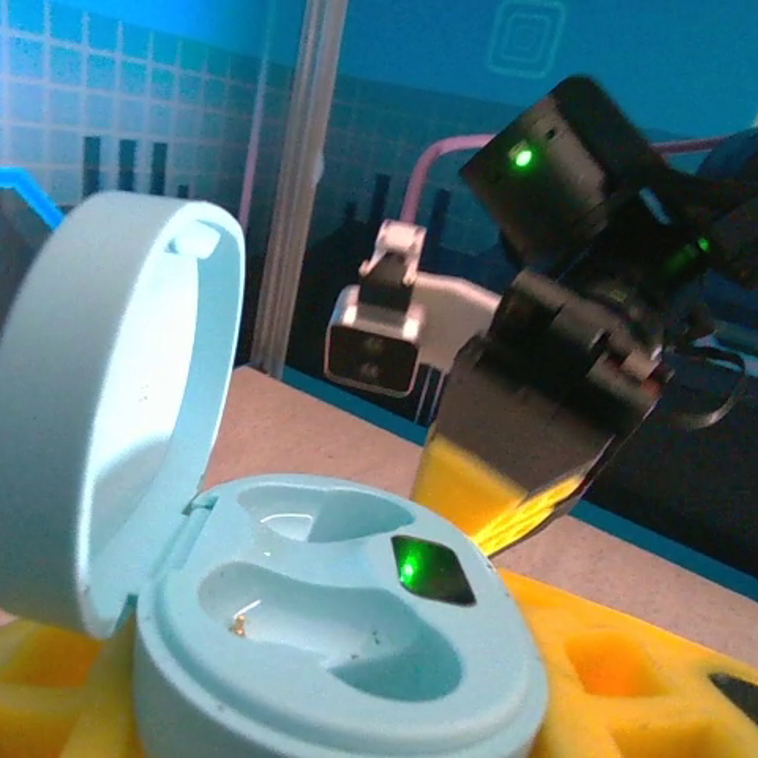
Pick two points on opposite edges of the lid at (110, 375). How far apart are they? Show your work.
Real size: about 3.9 cm
Endpoints: (45, 621), (157, 198)
Size in the image = sqrt((157 - 45)^2 + (621 - 198)^2) = 438 px
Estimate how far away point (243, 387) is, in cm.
82.8
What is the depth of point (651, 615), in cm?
55.0
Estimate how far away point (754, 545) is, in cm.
64.4
